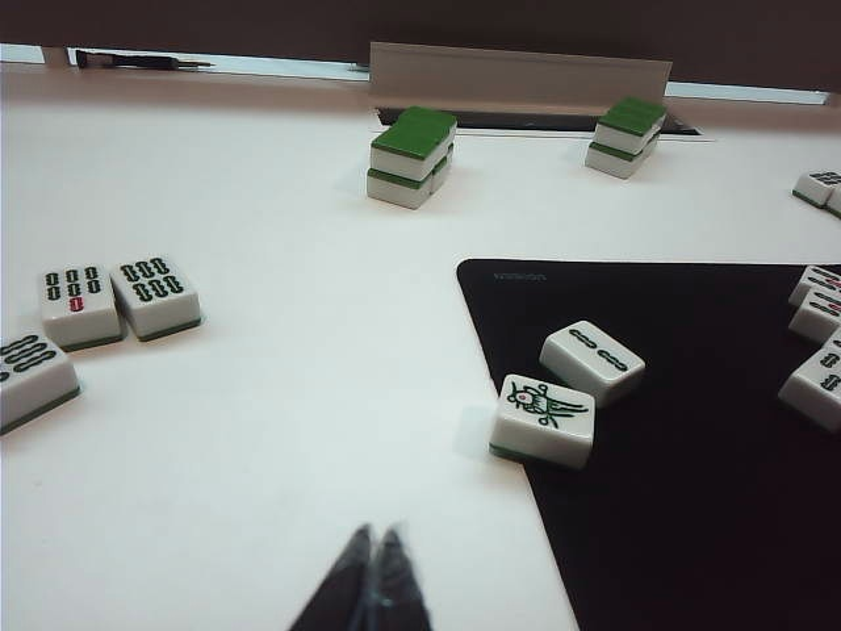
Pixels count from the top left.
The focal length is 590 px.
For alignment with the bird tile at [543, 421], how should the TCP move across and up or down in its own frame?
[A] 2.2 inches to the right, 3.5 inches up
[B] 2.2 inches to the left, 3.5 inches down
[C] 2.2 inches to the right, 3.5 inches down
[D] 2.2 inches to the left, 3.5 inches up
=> C
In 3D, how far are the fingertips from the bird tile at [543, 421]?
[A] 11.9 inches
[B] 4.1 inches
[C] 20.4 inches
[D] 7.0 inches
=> D
